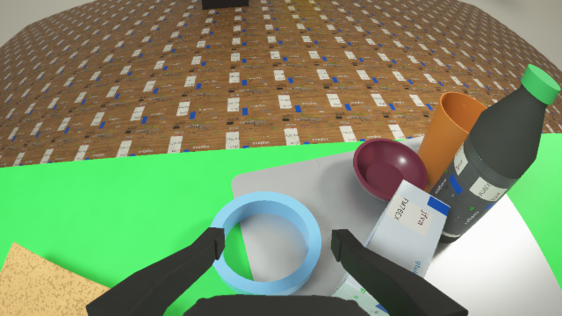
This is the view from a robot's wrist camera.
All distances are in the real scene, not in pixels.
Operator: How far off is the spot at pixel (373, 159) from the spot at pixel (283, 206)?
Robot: Approx. 127 millimetres.
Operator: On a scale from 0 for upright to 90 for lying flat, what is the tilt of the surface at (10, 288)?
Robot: Approx. 90 degrees.
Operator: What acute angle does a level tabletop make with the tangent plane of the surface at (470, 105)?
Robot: Approx. 88 degrees.
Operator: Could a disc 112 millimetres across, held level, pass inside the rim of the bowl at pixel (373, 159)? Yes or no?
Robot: No.
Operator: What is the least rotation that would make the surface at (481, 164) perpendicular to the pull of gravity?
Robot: Approx. 90 degrees.
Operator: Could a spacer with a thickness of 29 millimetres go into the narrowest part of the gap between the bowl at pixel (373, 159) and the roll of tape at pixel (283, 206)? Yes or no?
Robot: Yes.
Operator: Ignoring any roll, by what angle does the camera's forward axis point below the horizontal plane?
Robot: Approx. 49 degrees.
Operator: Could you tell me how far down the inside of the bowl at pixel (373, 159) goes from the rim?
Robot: Approx. 20 millimetres.
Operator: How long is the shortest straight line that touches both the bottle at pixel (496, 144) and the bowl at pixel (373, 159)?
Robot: Approx. 7 millimetres.
